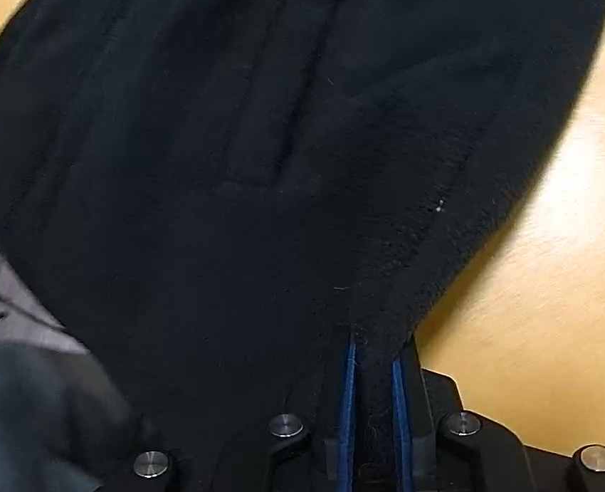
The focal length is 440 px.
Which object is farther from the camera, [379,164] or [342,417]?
[379,164]

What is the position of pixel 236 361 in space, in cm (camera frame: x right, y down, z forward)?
(-2.6, 4.3, 16.1)

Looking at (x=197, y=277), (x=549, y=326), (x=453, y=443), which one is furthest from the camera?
(x=197, y=277)

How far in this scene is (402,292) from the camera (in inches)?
5.28

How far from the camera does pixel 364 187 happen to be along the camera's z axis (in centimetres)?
15.1

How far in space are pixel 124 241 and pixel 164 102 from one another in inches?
2.72

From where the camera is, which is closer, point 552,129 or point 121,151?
point 552,129

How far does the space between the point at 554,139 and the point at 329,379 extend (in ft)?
0.370

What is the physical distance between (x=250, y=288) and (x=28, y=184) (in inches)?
7.36

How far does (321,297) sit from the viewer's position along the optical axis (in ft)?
0.494

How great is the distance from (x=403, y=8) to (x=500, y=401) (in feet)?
0.510

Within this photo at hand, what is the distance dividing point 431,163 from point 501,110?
32mm

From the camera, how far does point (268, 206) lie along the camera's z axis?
0.546ft

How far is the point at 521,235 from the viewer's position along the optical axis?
136mm

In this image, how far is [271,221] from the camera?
0.165 meters

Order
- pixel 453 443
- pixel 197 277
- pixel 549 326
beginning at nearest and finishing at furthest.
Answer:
pixel 453 443
pixel 549 326
pixel 197 277

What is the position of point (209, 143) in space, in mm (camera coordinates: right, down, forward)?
(-41, -44, 186)

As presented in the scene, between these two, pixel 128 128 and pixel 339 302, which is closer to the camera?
pixel 339 302

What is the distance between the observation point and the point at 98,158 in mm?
214

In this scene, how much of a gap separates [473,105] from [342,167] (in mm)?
52

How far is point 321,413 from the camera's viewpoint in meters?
0.082

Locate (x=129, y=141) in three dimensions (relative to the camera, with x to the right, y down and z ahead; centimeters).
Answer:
(-8.8, -5.1, 20.6)

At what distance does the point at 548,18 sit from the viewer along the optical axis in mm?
136
